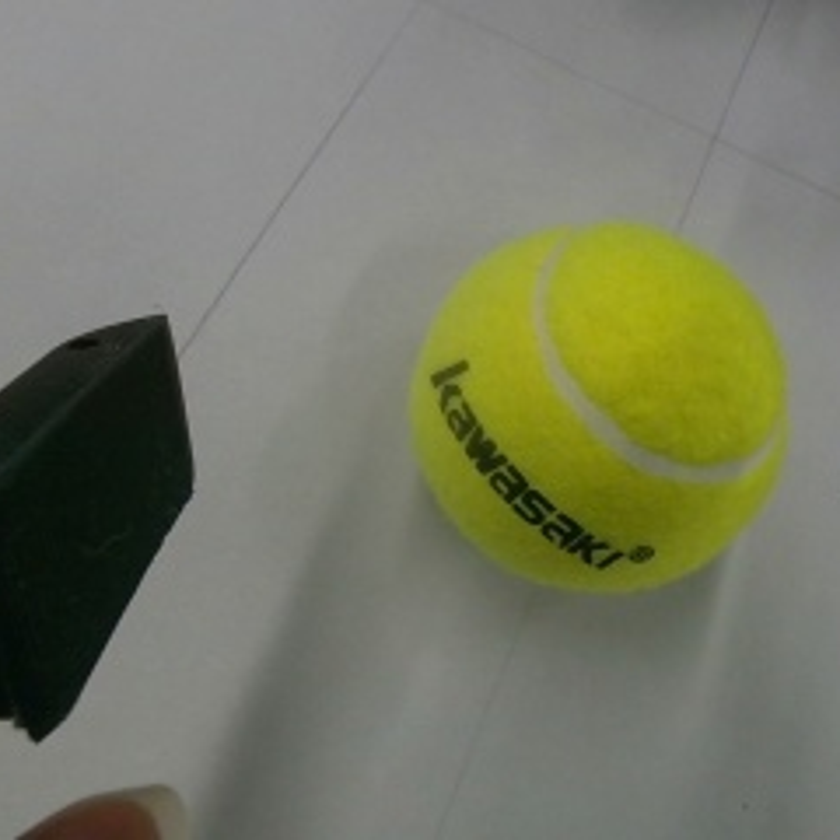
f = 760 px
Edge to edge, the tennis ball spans 6.2 cm.
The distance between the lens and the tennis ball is 11.2 cm.
